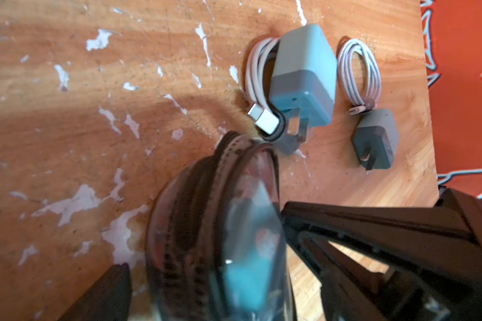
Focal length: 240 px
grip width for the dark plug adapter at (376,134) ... 47 mm
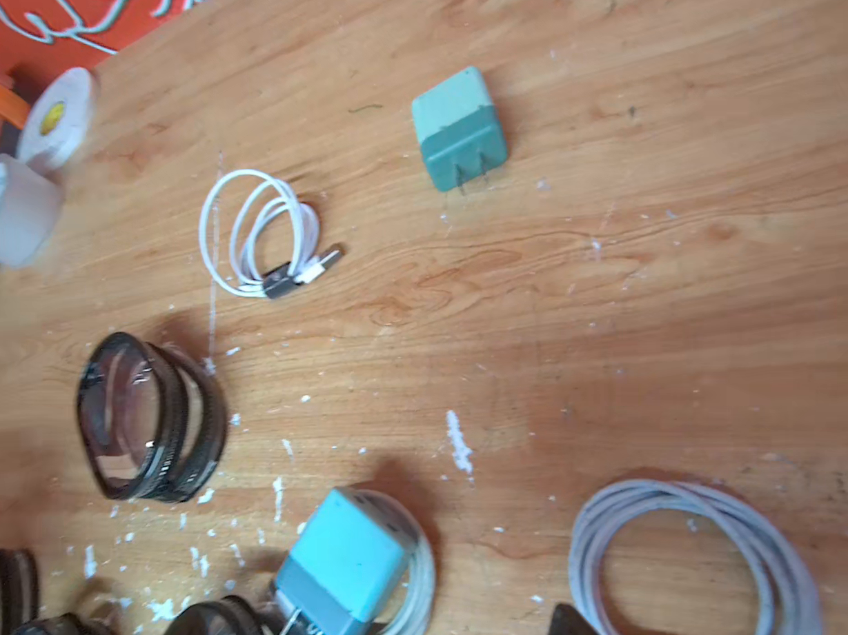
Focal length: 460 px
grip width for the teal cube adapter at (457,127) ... 40 mm
